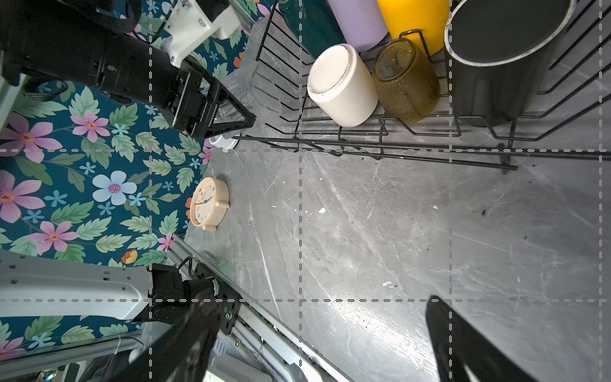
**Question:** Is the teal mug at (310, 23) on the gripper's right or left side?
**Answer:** Left

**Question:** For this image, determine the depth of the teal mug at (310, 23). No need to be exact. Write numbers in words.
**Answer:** Thirty-seven centimetres

